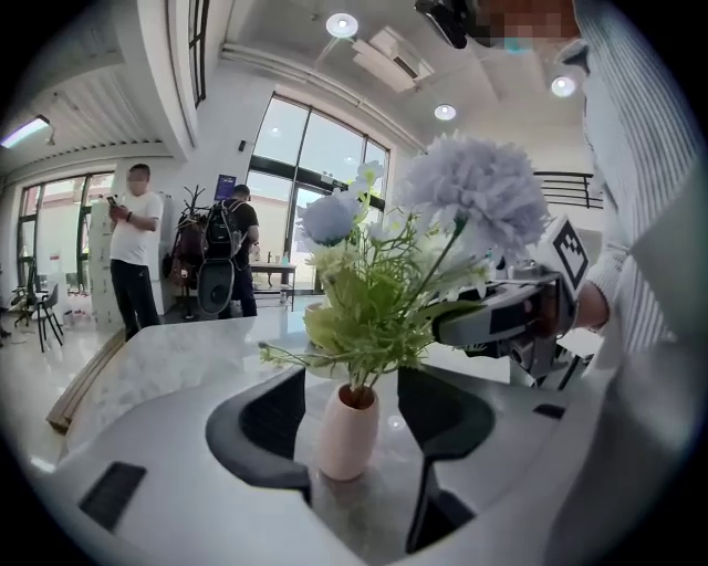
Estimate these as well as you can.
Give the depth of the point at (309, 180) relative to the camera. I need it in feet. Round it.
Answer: 11 feet.
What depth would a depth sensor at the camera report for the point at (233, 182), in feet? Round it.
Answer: 7 feet.
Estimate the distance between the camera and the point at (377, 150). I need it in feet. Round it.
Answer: 14 feet.
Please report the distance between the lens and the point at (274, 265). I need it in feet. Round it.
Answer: 7 feet.
